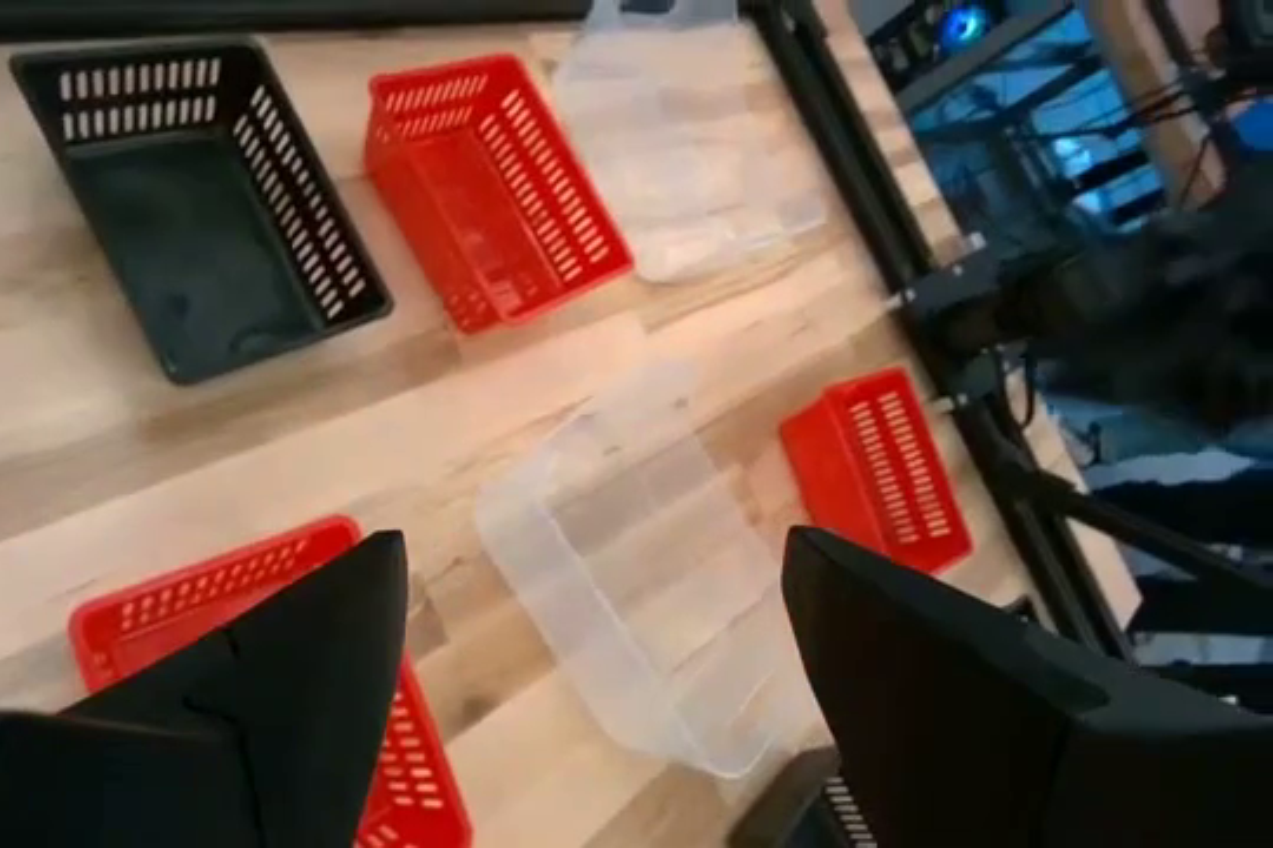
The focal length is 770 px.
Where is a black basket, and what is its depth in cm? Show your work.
Location: (175, 133)
Edge pixels: (98, 237), (304, 133)
Apparent span = √((304 - 98)² + (237 - 133)²) = 231 px
Real span ≈ 11.1 cm
Distance = focal length · real span / apparent span = 770 · 11.1 / 231 = 37.0 cm
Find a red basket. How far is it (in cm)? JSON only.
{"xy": [484, 187], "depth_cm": 49.8}
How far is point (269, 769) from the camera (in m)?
0.06
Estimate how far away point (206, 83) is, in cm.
38.3
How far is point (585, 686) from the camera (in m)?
0.44
